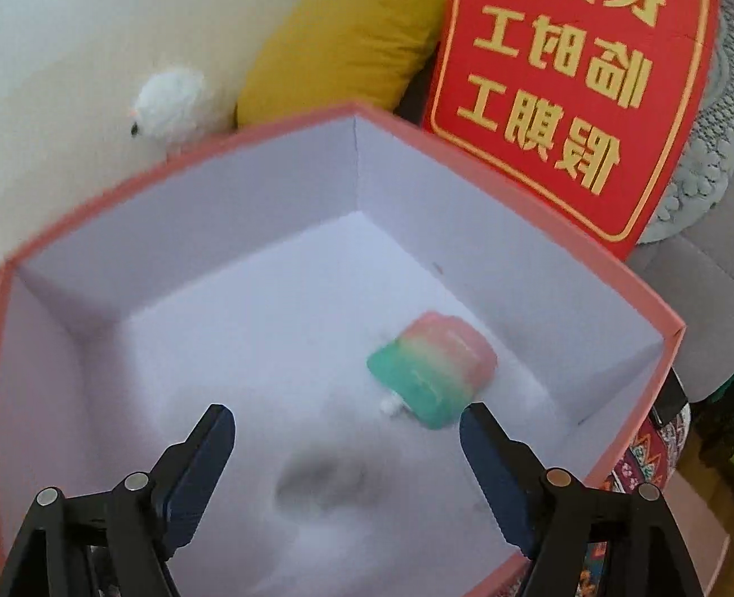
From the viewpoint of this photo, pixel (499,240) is 0.226m away.
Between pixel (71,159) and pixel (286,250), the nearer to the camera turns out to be pixel (286,250).
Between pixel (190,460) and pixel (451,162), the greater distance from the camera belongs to pixel (451,162).
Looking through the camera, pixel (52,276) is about 0.195m away.
